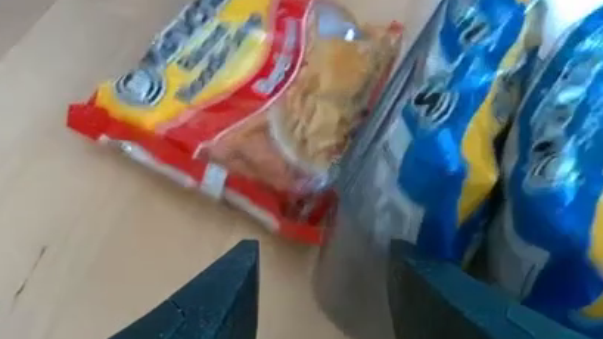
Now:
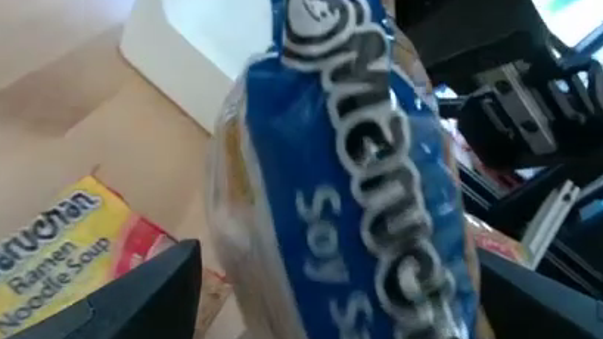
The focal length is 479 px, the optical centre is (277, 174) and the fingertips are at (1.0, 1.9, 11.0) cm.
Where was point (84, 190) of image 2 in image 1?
out of view
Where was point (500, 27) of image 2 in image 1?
out of view
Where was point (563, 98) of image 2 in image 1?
out of view
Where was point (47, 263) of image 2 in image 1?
[208, 41]
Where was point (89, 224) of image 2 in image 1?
[236, 4]
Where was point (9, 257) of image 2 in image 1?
[173, 41]
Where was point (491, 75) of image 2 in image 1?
out of view
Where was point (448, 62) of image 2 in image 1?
out of view
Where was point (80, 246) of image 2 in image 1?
[234, 24]
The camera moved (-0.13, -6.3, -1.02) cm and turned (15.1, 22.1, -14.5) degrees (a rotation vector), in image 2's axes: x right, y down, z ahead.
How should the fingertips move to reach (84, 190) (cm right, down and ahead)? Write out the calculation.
Match in image 1: out of view, so can't triangulate
Depth ≈ 25.8 cm
Right of the camera = (x − centre x) × depth ÷ focal length = (84 − 277) × 25.8 ÷ 479 = -10.4 cm
Down from the camera = (y − centre y) × depth ÷ focal length = (190 − 174) × 25.8 ÷ 479 = 0.9 cm
From the fingertips = (right, down, depth) − fingertips = (-10.4, 0.9, 25.8) − (1.0, 1.9, 11.0) = (-11.4, -1.0, 14.8) cm
Between the fingers? no
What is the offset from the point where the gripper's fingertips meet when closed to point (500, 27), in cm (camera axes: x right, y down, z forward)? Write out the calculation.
Match in image 1: out of view, so can't triangulate
Depth ≈ 14.5 cm
Right of the camera = (x − centre x) × depth ÷ focal length = (500 − 277) × 14.5 ÷ 479 = 6.8 cm
Down from the camera = (y − centre y) × depth ÷ focal length = (27 − 174) × 14.5 ÷ 479 = -4.4 cm
From the fingertips = (right, down, depth) − fingertips = (6.8, -4.4, 14.5) − (1.0, 1.9, 11.0) = (5.8, -6.3, 3.5) cm
Between the fingers? no
